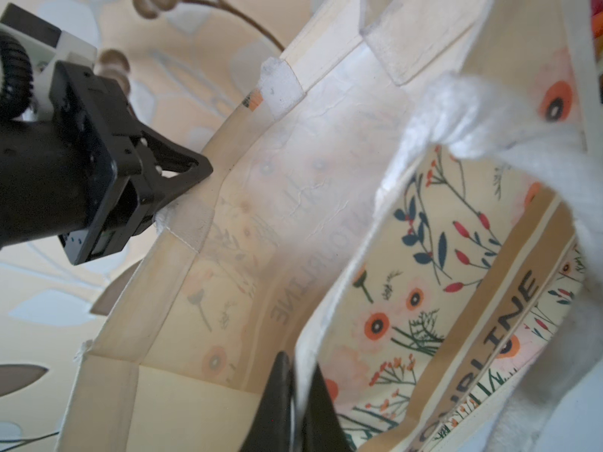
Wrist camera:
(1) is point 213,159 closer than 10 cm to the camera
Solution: no
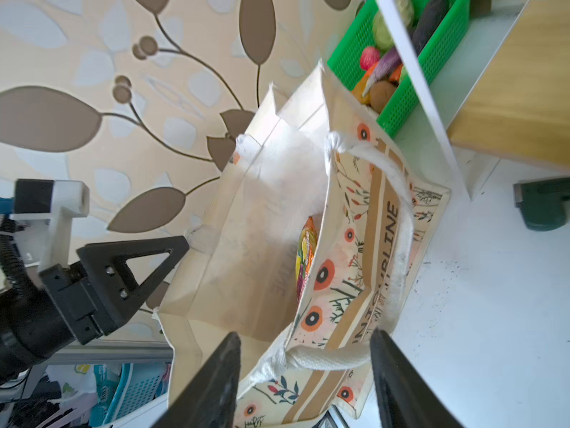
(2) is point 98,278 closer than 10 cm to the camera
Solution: no
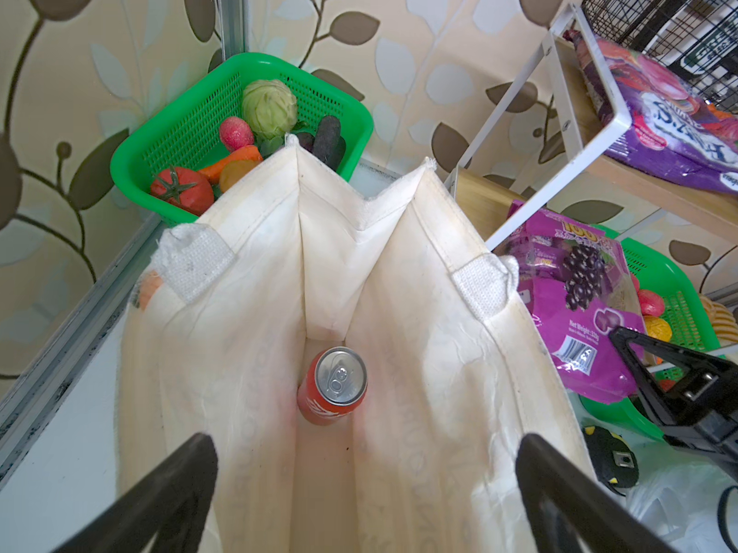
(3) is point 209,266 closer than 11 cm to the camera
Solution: no
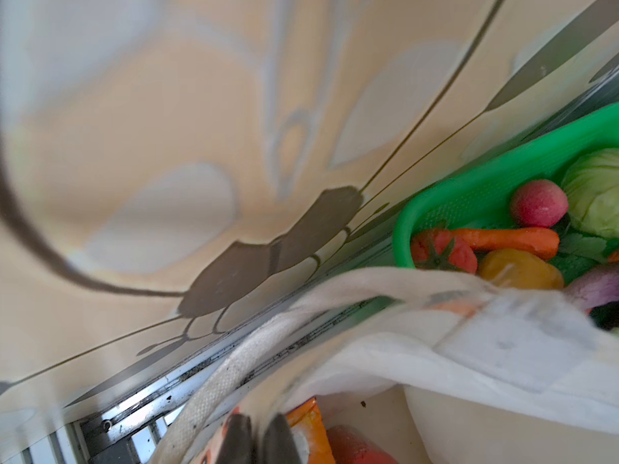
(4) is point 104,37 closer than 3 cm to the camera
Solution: no
